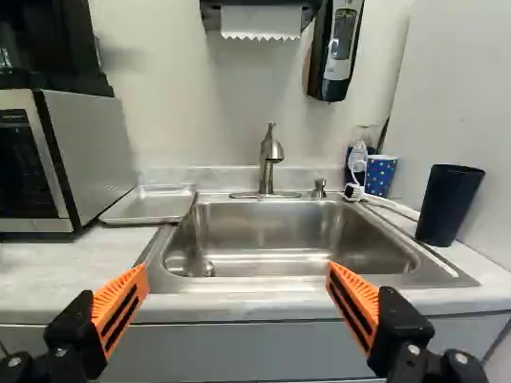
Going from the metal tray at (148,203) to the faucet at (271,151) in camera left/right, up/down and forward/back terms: 39 cm to the right, 12 cm up and 19 cm back.
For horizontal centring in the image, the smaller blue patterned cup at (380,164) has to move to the left.
